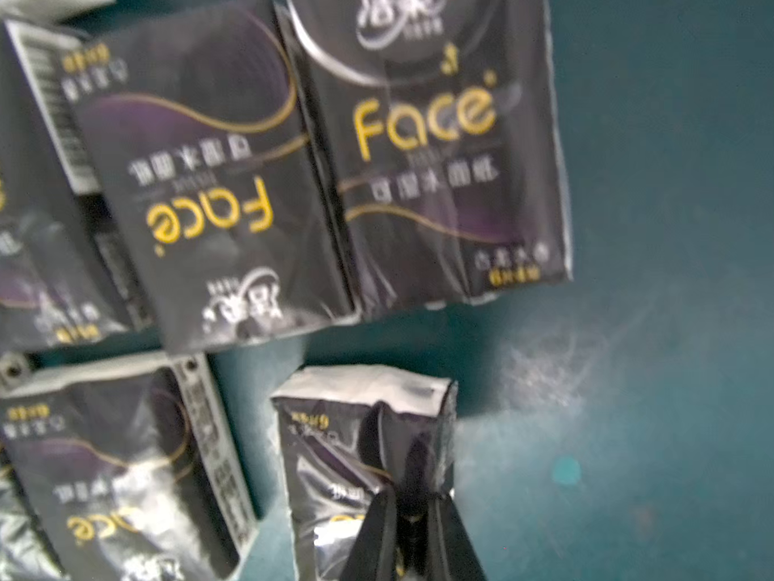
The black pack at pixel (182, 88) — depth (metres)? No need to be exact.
0.07 m.
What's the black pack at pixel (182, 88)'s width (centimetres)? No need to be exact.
4 cm.
